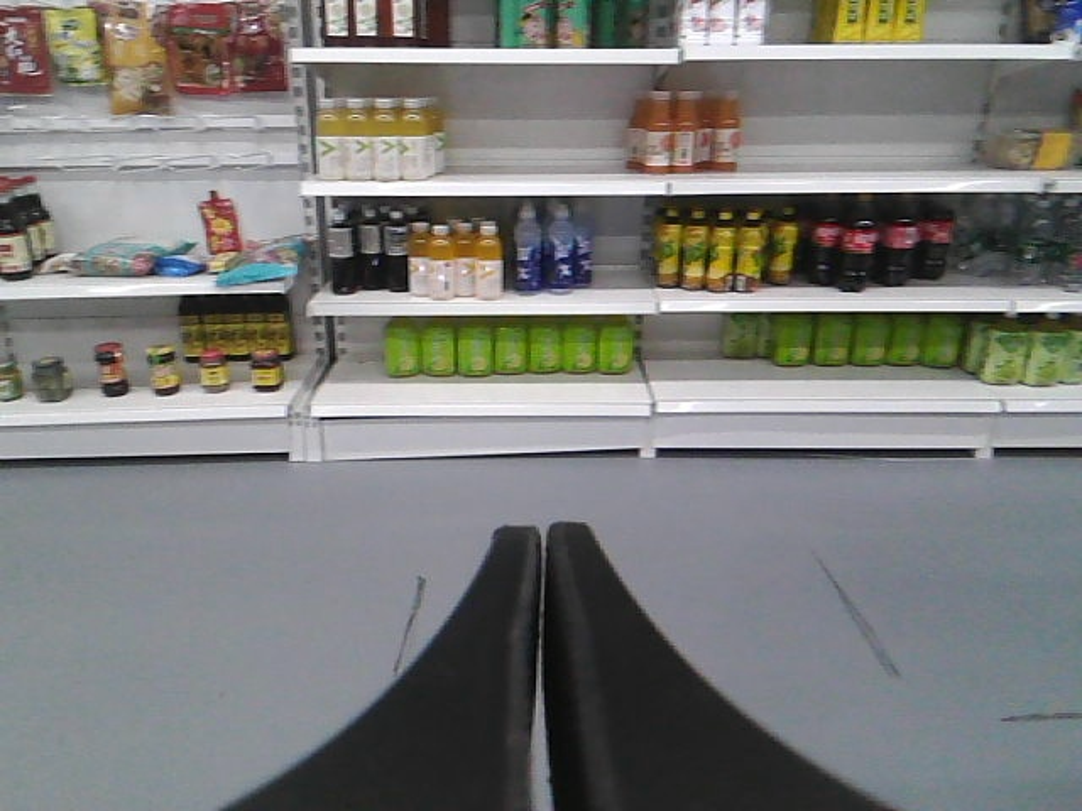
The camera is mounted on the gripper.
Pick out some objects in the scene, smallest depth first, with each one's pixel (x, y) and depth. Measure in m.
1. pale yellow bottle: [386, 129]; 1.958 m
2. pale yellow bottle: [415, 125]; 1.960 m
3. pale yellow bottle: [330, 137]; 1.962 m
4. pale yellow bottle: [359, 144]; 1.969 m
5. yellow bottle: [489, 249]; 2.059 m
6. pale yellow bottle: [464, 239]; 2.069 m
7. orange bottle: [658, 139]; 2.074 m
8. orange bottle: [687, 124]; 2.076 m
9. dark red bottle: [859, 237]; 2.099 m
10. orange bottle: [727, 129]; 2.108 m
11. red snack bag: [200, 36]; 2.133 m
12. red snack bag: [259, 49]; 2.152 m
13. small jar: [51, 379]; 2.159 m
14. small jar: [161, 360]; 2.172 m
15. small jar: [112, 375]; 2.178 m
16. small jar: [267, 369]; 2.208 m
17. small jar: [213, 365]; 2.216 m
18. red snack bag: [218, 215]; 2.273 m

